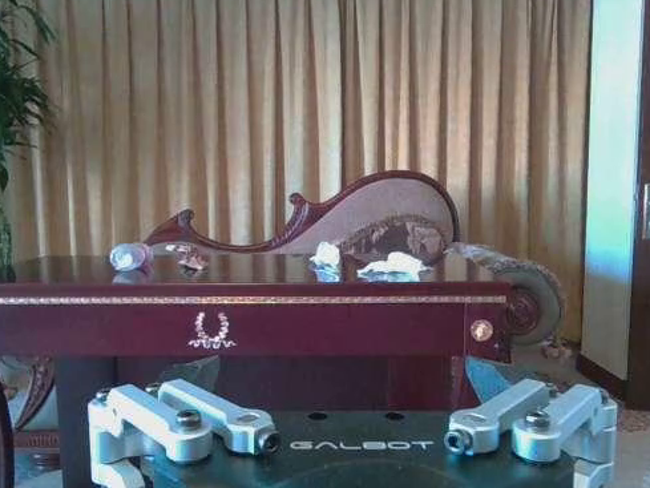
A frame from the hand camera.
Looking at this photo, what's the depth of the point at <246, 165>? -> Around 3125 millimeters.
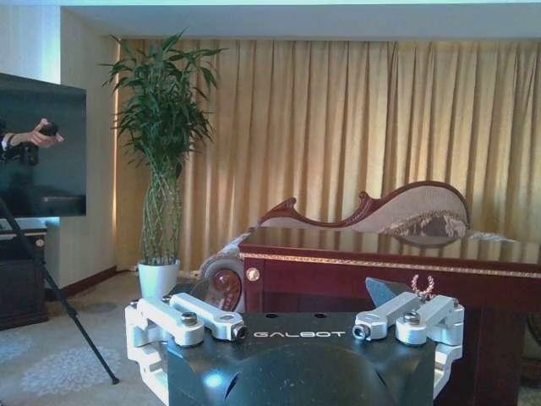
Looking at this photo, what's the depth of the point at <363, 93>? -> Around 3078 millimeters.
